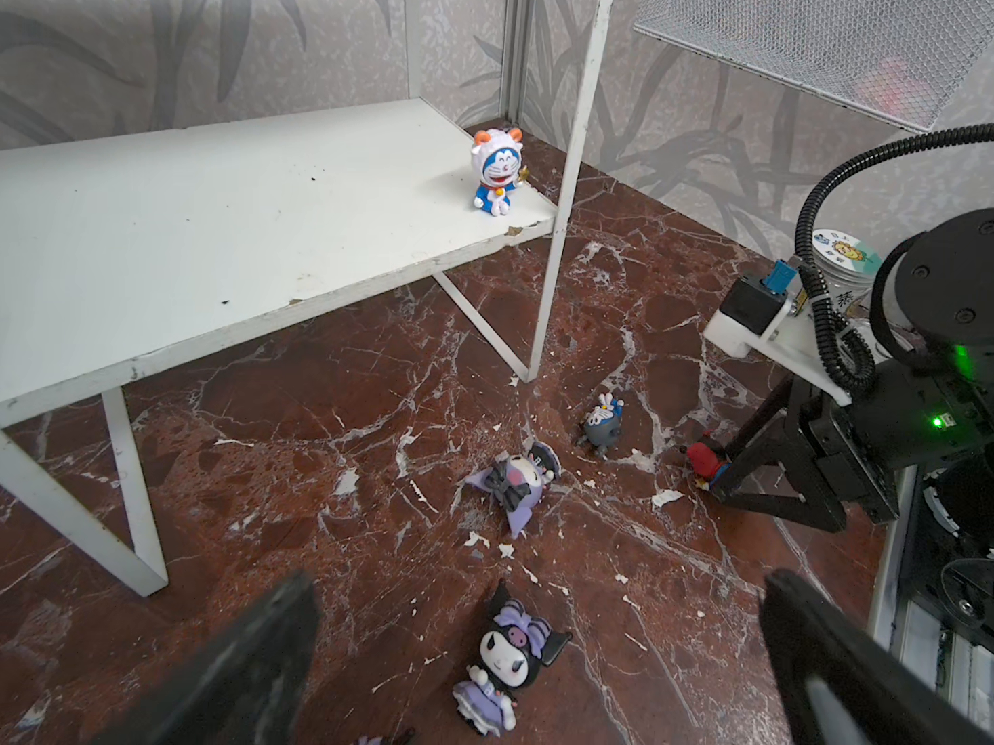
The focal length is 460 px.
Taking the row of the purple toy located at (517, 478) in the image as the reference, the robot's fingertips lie below it.
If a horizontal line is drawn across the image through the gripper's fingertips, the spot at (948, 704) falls below it.
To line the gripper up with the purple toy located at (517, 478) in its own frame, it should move 13 mm to the left and 139 mm down.
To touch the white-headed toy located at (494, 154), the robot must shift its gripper 23 mm to the left, 57 mm up and 224 mm forward.
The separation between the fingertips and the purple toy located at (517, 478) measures 231 mm.
